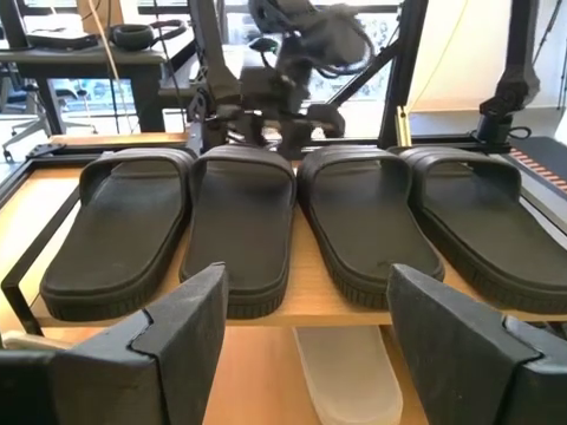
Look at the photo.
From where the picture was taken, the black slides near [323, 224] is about 31 cm away.
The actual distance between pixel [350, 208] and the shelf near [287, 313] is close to 11 cm.
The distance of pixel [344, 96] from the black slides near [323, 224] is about 50 cm.
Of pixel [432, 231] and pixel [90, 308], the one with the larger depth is pixel [432, 231].
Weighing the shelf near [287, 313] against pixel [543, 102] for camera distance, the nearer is the shelf near [287, 313].
